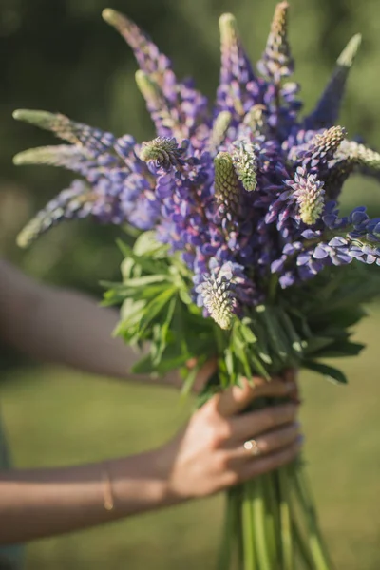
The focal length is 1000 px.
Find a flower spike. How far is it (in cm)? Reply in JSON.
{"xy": [233, 69], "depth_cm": 100.5}
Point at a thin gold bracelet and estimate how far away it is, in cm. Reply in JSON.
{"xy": [107, 490], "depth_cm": 105.2}
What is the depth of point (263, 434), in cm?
107.1
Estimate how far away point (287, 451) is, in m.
1.08
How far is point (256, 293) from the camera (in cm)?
99.7
